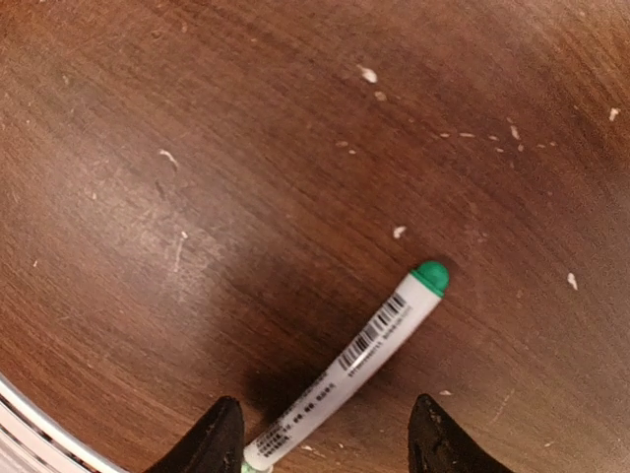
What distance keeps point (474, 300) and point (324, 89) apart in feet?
0.27

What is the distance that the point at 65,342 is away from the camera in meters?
0.10

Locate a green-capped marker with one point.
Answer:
[379, 340]

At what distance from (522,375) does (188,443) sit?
123 millimetres

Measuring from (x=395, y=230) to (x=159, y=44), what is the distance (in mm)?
90

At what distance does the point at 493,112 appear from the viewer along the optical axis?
90 mm

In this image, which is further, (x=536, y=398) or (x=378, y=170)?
(x=536, y=398)

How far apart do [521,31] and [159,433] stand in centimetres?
20.0

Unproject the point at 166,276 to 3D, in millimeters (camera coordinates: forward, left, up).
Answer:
(94, 47, -13)

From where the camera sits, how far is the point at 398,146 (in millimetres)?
91

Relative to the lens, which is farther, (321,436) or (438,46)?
(321,436)

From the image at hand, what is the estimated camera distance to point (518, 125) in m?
0.09

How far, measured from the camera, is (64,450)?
0.11 meters

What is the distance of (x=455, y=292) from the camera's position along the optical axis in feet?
0.33

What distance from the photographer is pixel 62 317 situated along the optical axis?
0.10 meters

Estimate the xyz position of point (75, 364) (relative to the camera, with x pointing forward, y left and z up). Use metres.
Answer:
(0.099, 0.096, -0.051)

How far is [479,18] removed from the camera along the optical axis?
83mm
